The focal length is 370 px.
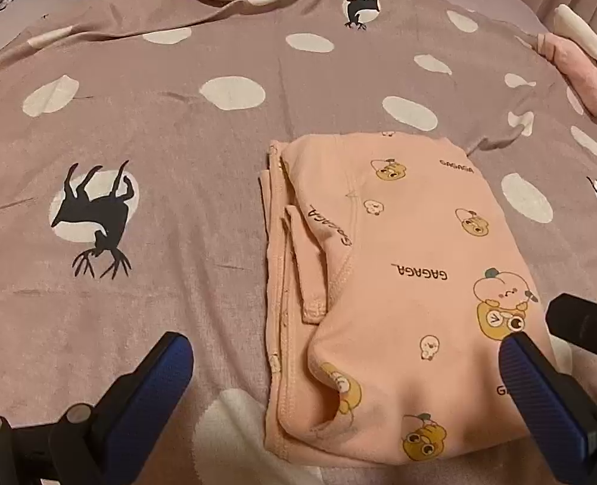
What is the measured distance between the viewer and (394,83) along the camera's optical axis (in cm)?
40.0

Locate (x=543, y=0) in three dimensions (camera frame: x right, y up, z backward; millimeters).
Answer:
(956, 993, -987)

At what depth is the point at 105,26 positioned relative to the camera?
362 millimetres

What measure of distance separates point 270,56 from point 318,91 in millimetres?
91

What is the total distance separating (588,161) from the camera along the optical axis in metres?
0.390

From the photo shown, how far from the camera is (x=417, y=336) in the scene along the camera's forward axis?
6.29 inches

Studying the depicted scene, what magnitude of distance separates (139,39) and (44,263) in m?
0.325

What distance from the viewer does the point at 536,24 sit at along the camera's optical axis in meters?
0.824

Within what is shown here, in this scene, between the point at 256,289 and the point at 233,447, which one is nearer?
the point at 233,447

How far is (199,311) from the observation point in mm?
176

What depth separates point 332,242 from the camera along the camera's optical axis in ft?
0.553

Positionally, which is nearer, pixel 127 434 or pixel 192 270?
pixel 127 434

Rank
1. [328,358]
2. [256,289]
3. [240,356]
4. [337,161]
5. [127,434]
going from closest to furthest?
[127,434] → [328,358] → [240,356] → [256,289] → [337,161]

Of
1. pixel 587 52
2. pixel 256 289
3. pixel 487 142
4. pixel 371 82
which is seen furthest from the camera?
pixel 587 52

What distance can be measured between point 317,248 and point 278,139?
13.1cm

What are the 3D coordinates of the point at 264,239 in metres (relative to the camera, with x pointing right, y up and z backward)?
(-0.020, 0.002, -0.214)

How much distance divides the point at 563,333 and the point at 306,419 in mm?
107

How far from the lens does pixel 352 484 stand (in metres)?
0.137

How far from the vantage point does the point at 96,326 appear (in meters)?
0.160

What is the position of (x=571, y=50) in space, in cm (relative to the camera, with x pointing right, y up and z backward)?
(52.2, 38.2, -49.4)

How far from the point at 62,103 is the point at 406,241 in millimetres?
314

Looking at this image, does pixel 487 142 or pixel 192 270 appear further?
pixel 487 142

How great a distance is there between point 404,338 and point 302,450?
6.9cm
